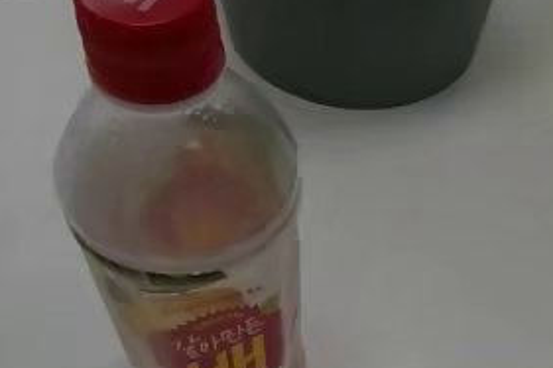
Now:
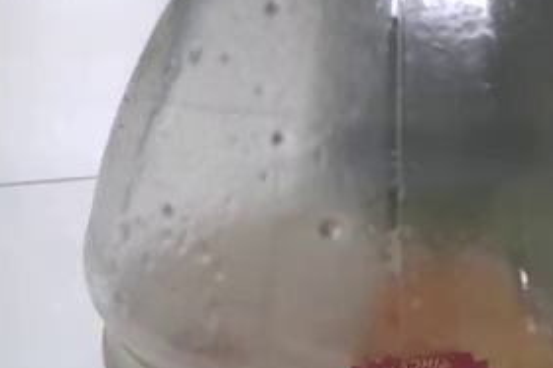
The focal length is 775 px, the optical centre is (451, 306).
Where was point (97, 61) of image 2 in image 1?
out of view
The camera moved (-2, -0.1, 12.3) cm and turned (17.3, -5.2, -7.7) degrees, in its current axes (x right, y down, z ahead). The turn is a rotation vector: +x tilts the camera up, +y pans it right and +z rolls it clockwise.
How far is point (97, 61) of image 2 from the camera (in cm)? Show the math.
In image 1: out of view, so can't triangulate
Depth ~ 46.7 cm
